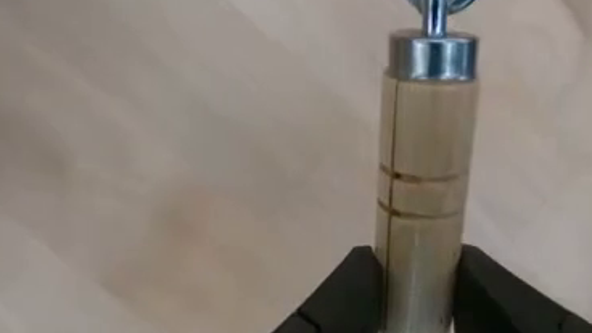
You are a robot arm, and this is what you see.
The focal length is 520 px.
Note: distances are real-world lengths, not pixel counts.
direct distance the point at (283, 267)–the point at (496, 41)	11cm
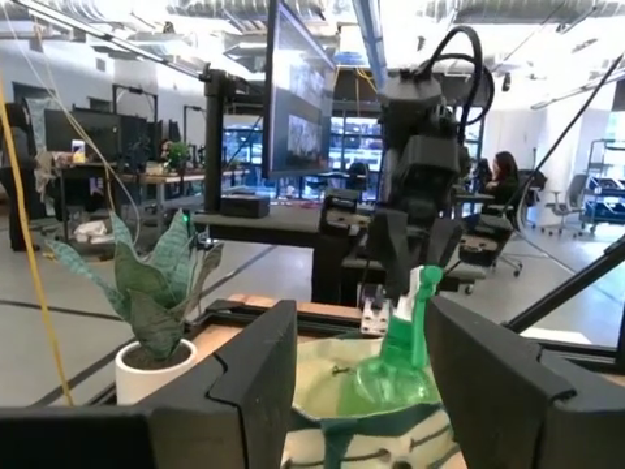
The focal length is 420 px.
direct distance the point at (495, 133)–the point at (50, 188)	498cm
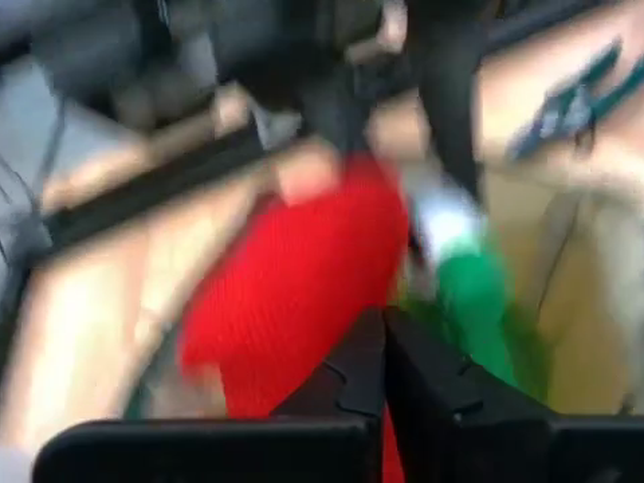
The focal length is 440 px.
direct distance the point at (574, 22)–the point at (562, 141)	18cm
